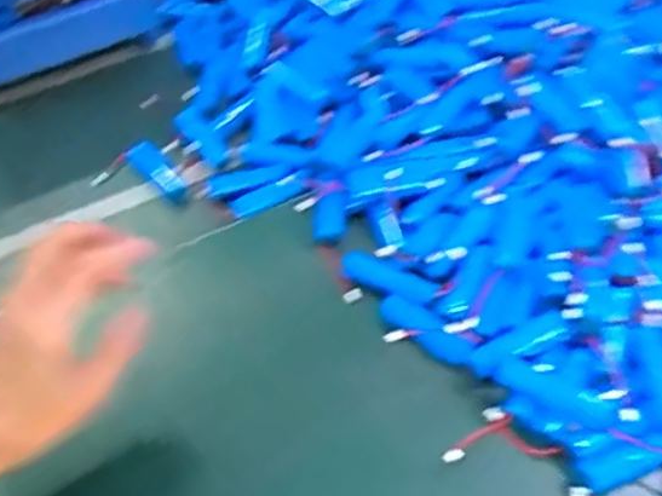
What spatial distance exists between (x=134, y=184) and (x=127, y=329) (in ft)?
0.869

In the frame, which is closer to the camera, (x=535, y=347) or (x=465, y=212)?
(x=535, y=347)

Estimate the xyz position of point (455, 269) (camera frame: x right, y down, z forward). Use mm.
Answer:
(91, 15, 570)

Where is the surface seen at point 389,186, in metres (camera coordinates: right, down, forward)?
(0.045, -0.049, 0.605)

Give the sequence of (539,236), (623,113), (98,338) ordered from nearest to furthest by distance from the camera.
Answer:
(98,338)
(539,236)
(623,113)

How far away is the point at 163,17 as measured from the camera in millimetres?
746

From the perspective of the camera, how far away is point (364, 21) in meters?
0.704

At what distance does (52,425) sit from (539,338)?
32.5 cm

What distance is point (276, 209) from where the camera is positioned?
609 millimetres

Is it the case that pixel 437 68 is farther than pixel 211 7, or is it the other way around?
pixel 211 7

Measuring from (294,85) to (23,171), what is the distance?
0.915 ft

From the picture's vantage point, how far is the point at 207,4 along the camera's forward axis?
0.773m

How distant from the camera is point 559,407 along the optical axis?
50.8cm

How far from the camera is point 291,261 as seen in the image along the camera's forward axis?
585mm

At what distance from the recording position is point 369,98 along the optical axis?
0.676 metres

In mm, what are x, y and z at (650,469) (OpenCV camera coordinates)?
(194, 136, 495)

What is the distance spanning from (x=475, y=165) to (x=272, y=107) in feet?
0.614

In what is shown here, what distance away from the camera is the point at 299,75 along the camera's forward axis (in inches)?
26.95

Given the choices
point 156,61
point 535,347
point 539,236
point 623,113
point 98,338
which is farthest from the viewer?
point 156,61

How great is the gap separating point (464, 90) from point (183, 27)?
0.981 feet

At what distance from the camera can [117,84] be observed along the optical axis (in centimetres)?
71.4

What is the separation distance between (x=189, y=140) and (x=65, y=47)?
6.17 inches

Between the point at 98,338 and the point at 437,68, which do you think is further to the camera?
the point at 437,68
